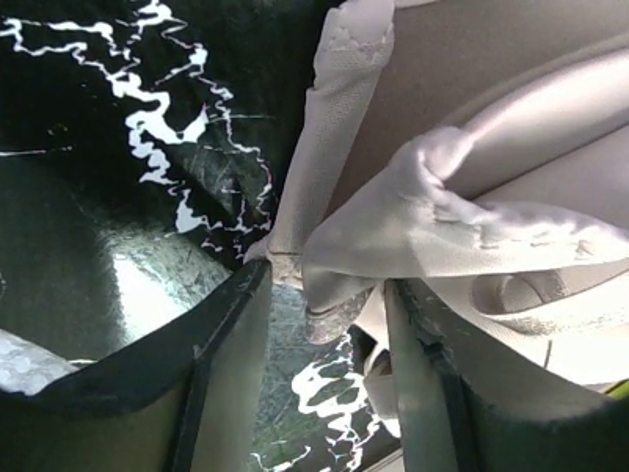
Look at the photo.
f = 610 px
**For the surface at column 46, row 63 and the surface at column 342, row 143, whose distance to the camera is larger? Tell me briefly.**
The farther one is the surface at column 342, row 143.

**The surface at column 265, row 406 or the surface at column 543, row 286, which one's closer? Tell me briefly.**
Closer: the surface at column 543, row 286

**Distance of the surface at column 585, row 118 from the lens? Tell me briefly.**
The surface at column 585, row 118 sits about 11.8 centimeters away.

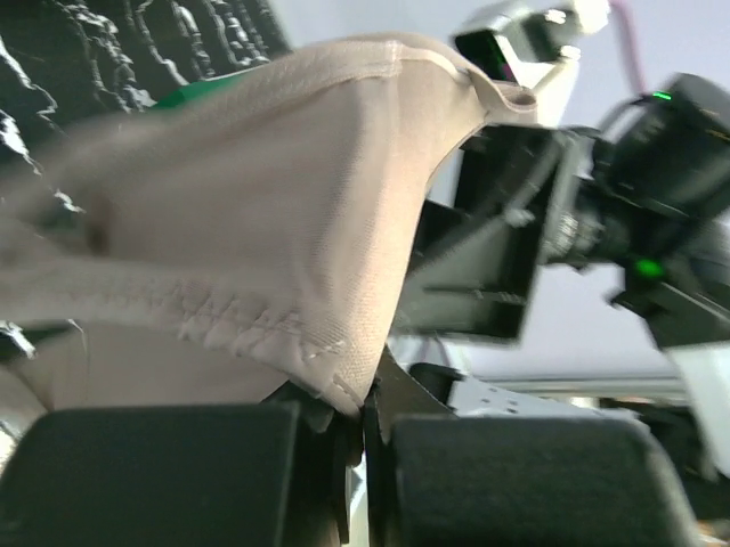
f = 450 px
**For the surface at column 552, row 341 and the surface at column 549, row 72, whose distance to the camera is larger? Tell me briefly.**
The farther one is the surface at column 552, row 341.

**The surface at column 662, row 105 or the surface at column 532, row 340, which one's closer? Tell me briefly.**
Closer: the surface at column 662, row 105

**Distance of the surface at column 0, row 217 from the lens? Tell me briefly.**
The surface at column 0, row 217 sits about 31.9 centimeters away.

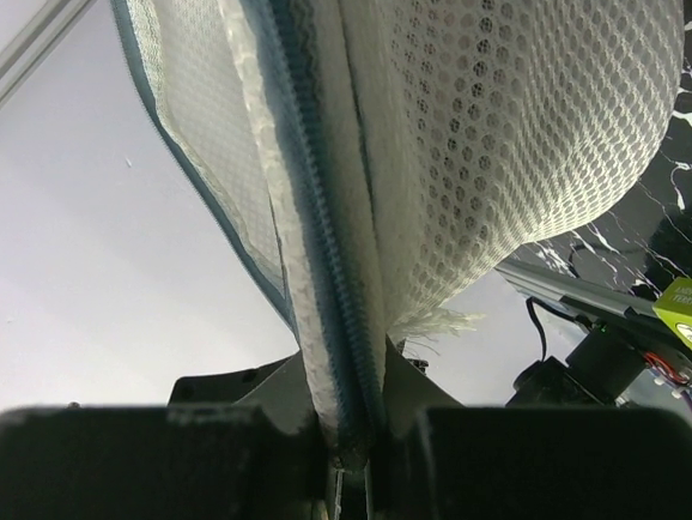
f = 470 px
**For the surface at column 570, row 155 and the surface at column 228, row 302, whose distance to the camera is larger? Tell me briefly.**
The farther one is the surface at column 228, row 302.

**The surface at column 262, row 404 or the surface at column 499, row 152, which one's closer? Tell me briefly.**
Closer: the surface at column 262, row 404

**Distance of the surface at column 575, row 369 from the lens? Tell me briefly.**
The surface at column 575, row 369 sits about 48.9 centimeters away.

